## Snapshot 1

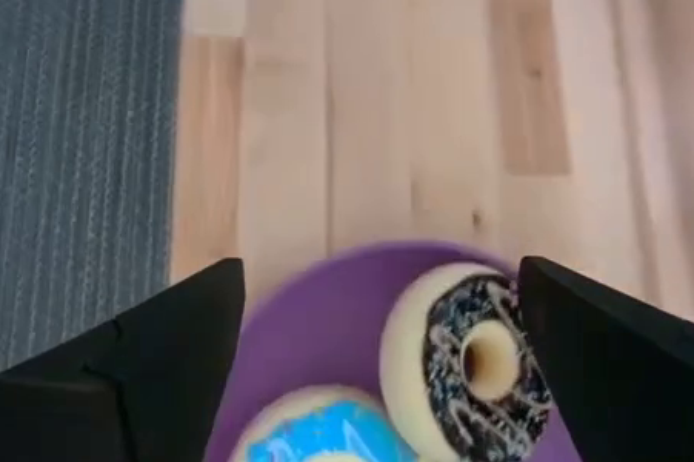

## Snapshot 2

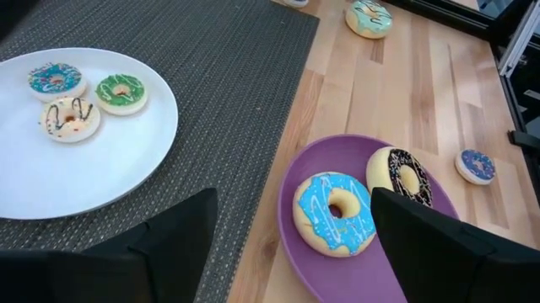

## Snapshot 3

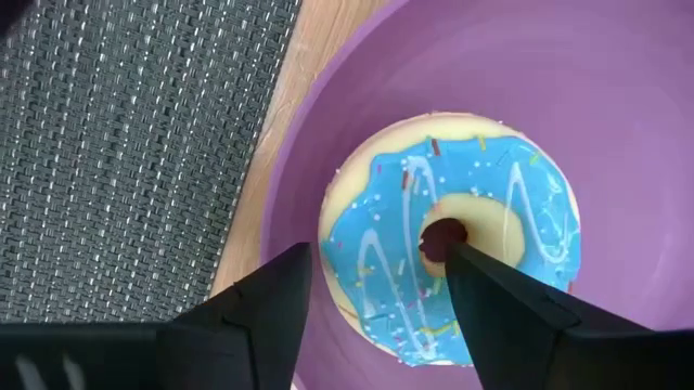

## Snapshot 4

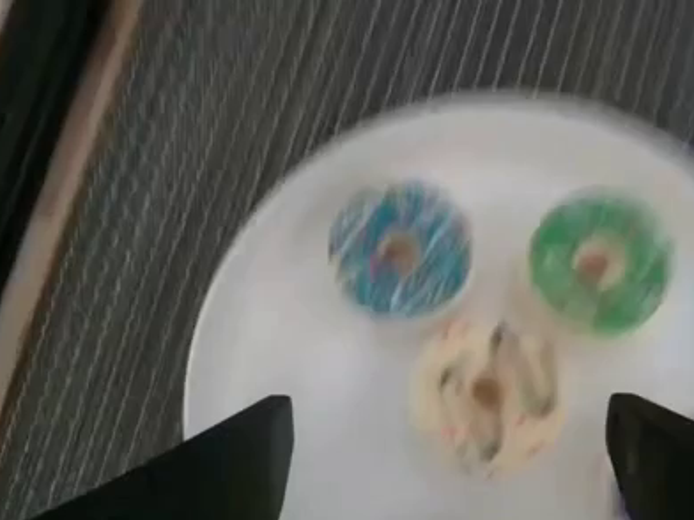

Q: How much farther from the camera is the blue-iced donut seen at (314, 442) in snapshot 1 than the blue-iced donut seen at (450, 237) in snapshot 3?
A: 82 mm
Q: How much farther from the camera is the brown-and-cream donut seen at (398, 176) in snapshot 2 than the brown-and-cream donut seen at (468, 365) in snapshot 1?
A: 73 mm
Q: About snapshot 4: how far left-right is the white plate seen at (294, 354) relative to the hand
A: left: 45 mm
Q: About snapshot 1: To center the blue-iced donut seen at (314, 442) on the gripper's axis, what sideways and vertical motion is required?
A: left: 20 mm; down: 99 mm
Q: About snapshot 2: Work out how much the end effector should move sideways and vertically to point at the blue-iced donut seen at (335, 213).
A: right: 51 mm; down: 88 mm
